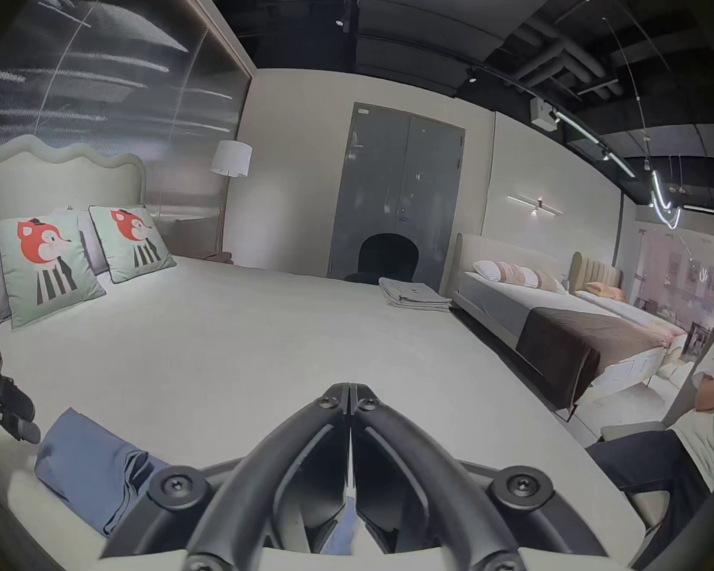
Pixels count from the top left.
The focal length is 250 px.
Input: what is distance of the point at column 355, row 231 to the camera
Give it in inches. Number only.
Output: 112.4
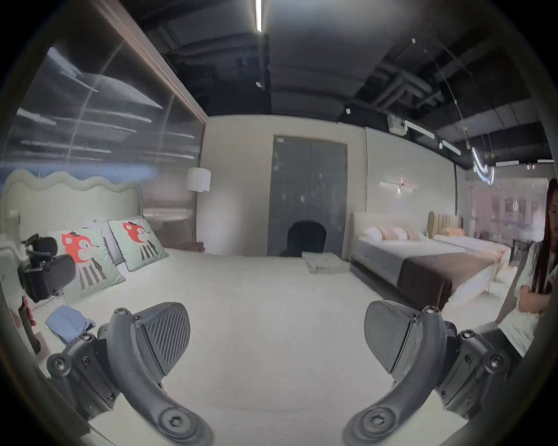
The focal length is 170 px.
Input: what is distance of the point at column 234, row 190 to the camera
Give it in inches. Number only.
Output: 112.5
